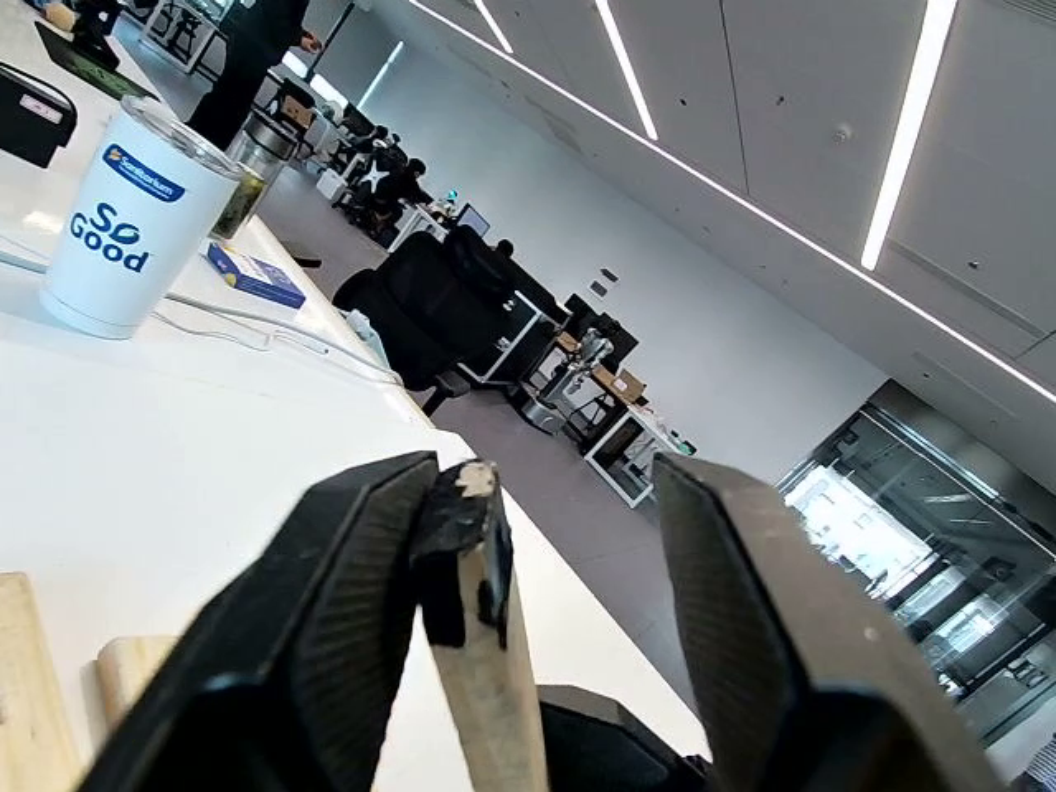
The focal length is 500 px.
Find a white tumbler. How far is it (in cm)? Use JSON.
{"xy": [124, 223], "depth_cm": 35.9}
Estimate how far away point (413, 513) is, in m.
0.08
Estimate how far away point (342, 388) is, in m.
0.63
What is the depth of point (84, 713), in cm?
20.5
